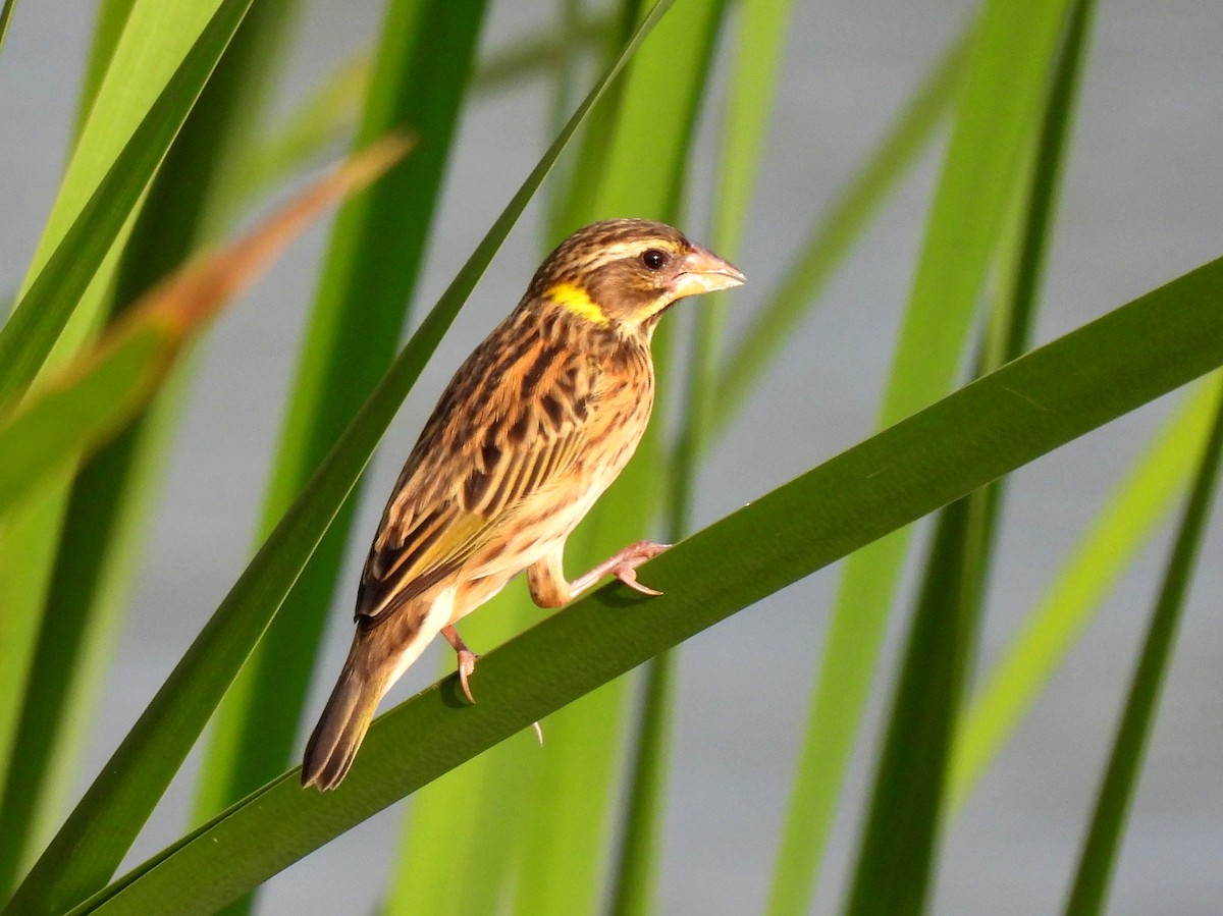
Measured in 3D, the distance from the spot at pixel x=511, y=606 to the bird at x=516, y=464 is 32 mm.
Measured in 3D, the distance from the spot at pixel x=580, y=322 to the spot at pixel x=601, y=419 is 44 mm.
The camera is separated from the bird by 428 mm.
Looking through the camera, the spot at pixel x=580, y=322 is about 485 mm away.
